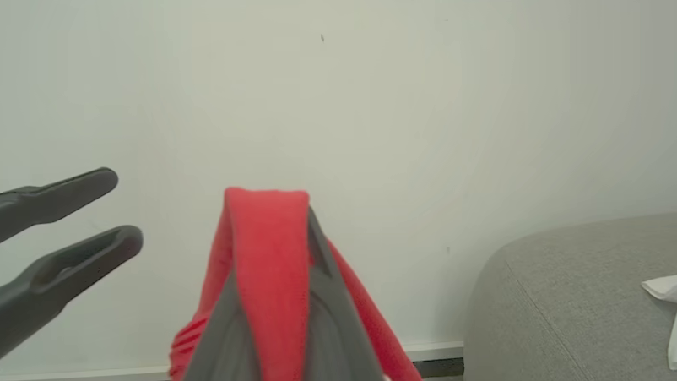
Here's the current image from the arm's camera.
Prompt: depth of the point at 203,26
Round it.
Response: 53 centimeters

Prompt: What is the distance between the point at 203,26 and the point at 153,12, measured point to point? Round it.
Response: 7 centimeters

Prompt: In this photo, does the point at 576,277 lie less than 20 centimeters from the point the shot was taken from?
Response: no

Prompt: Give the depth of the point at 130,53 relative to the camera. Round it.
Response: 54 centimeters

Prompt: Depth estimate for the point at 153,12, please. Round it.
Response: 52 centimeters

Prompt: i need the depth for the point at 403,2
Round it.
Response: 52 centimeters

